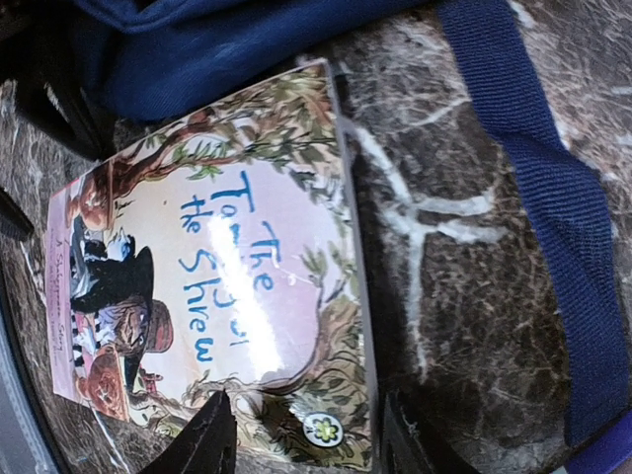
Question: What's the depth of the blue strap at (x=533, y=189) in this frame? Report lengths in cm. Leave out the unit.
Answer: 6.7

Question: Estimate the real-world distance between pixel (x=54, y=434) and the blue strap at (x=533, y=189). Report lengths in cm. Leave out the unit.
Answer: 36.5

Question: Can you tell how far pixel (x=578, y=133) is from the camera? Report lengths in cm. Leave out the unit.
Answer: 7.2

Question: which one closer to camera, pixel (x=464, y=202) or pixel (x=74, y=97)?
Answer: pixel (x=464, y=202)

Question: Find the depth of pixel (x=54, y=434). Report lengths in cm. Leave out the unit.
Answer: 20.9

Question: How far is pixel (x=246, y=164) from me, looking through this camera? Report lengths in cm. Leave out the unit.
Answer: 11.0

Question: Measure how far pixel (x=246, y=164) and pixel (x=464, y=202) are from each other. Report lengths in cm. Leave out the unit.
Answer: 7.0

